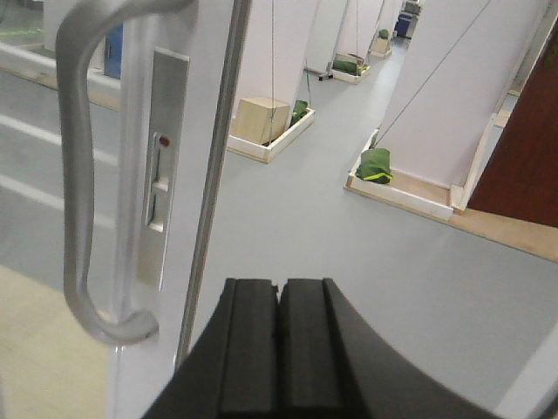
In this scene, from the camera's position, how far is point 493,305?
183.7 centimetres

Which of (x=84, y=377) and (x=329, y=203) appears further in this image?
(x=329, y=203)

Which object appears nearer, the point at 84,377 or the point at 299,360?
the point at 299,360

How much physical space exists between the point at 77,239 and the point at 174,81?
0.134 m

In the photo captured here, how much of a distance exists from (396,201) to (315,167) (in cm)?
55.8

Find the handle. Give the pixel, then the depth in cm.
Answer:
(74, 175), 28.7 cm

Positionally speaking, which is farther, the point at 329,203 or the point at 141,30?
the point at 329,203

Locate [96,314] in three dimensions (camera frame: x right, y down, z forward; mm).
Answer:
(-149, 100, 364)

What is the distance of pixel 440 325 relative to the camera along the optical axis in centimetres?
165.9

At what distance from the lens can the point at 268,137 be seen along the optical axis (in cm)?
271.1

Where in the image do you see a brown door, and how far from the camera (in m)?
(523,167), 2.494 m

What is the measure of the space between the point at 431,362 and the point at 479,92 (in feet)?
5.684

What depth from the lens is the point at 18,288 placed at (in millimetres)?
1377

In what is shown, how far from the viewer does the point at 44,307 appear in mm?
1331

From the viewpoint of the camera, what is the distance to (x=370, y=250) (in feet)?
6.626

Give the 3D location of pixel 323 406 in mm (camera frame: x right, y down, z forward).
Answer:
(8, 35, 73)

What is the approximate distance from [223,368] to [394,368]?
1.21 inches

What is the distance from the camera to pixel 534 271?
7.054ft

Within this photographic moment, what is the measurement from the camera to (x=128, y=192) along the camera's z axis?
0.353 m

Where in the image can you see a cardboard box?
(262, 118)
